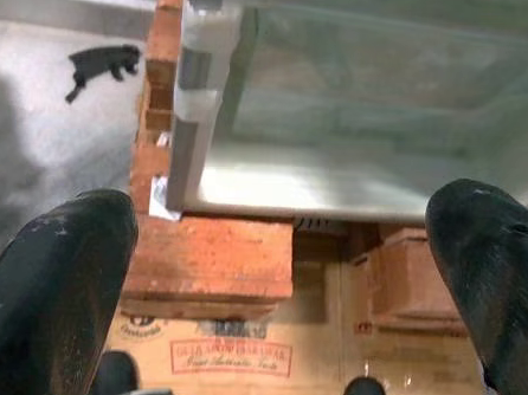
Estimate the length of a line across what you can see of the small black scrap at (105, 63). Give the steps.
Actual span ≈ 12.4 cm
Edges: (73, 78), (137, 49)
Apparent span = √((137 − 73)² + (78 − 49)²) = 70 px
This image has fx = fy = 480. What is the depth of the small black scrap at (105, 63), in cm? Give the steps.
Depth = focal length × actual span ÷ apparent span = 480 × 12.4 ÷ 70 = 85.0 cm
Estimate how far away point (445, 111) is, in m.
0.54
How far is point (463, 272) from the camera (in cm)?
8.7
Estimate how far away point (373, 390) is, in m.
0.71
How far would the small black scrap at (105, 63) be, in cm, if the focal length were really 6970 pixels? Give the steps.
Depth = focal length × actual span ÷ apparent span = 6970 × 12.4 ÷ 70 = 1234.7 cm
